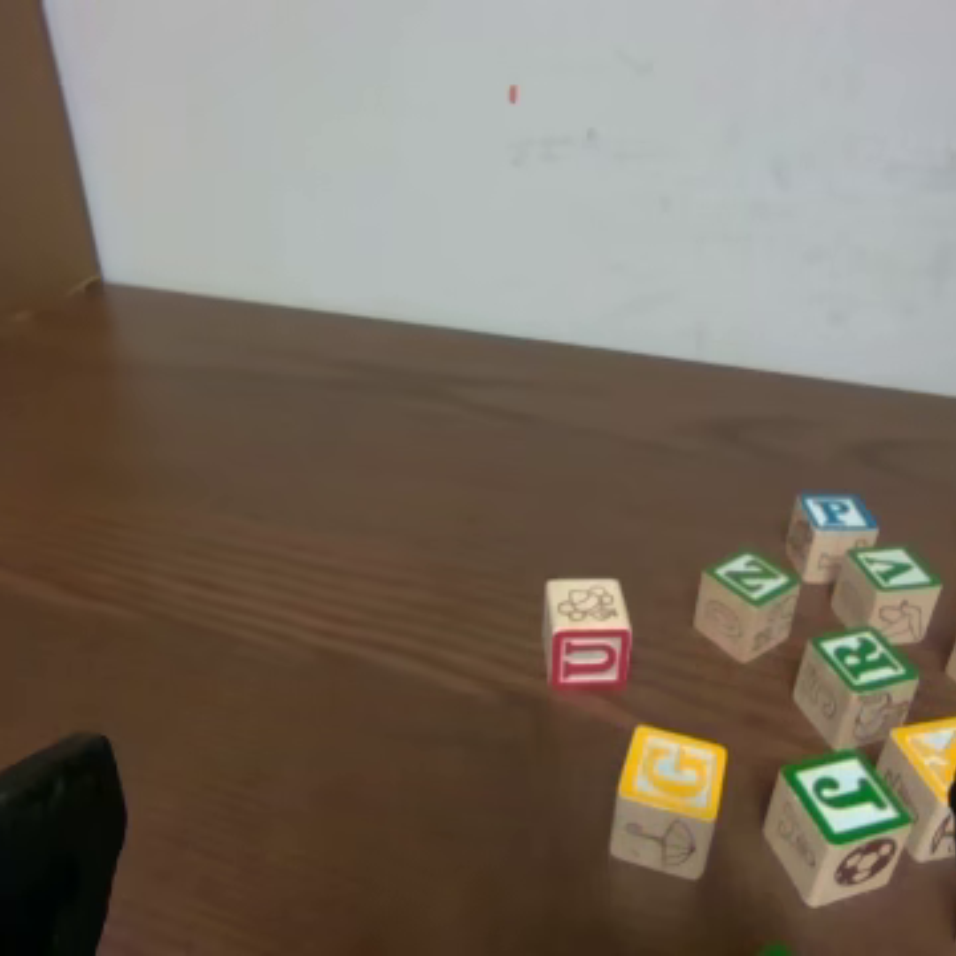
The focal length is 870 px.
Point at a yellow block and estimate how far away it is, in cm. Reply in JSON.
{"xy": [675, 766], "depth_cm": 26.6}
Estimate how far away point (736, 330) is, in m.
0.594
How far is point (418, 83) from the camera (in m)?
0.567
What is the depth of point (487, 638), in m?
0.357
